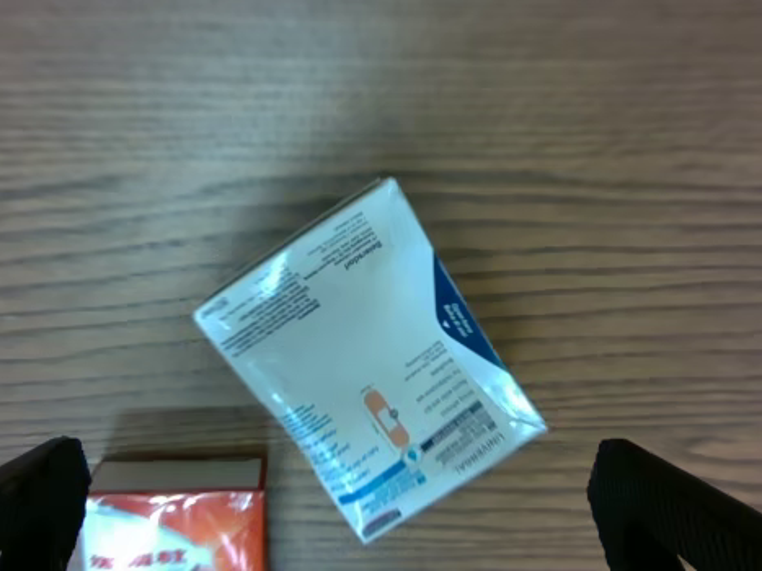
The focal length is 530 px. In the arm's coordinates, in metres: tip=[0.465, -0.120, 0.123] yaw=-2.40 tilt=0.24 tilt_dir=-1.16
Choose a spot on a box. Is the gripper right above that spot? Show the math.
Box: pixel (341, 327)
Where the gripper would land: (312, 331)
Error right in the picture ≈ 0.011 m
Error up in the picture ≈ 0.001 m
Picture right, in the arm's axes = (cos(yaw), sin(yaw)) = (cos(-2.40), sin(-2.40)) = (-0.737, -0.675)
Picture up, in the arm's axes = (-sin(yaw), cos(yaw)) = (0.675, -0.737)
Move = error right × picture right + error up × picture up = 0.011 × (-0.737, -0.675) + 0.001 × (0.675, -0.737) = (-0.007, -0.008) m
Target = tip + move = (0.465, -0.120) + (-0.007, -0.008) = (0.458, -0.128) m
Length of the move = √((-0.007)² + (-0.008)²) = 0.011 m
Lined up (within 0.02 m)? 0.011 < 0.02, so yes
